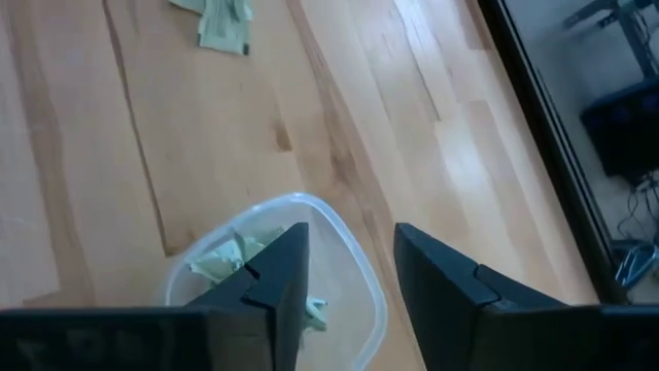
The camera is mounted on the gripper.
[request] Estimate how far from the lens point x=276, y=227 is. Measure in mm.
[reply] Approximately 196 millimeters.
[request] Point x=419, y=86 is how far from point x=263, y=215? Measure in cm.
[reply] Straight line: 18.3 centimeters.
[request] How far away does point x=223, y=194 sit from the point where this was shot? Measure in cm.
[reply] I'd say 19.2 centimeters.
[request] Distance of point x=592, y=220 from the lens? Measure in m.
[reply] Approximately 0.330 meters.
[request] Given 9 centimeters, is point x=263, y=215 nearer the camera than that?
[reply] no
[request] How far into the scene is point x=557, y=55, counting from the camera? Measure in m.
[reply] Close to 2.285 meters.
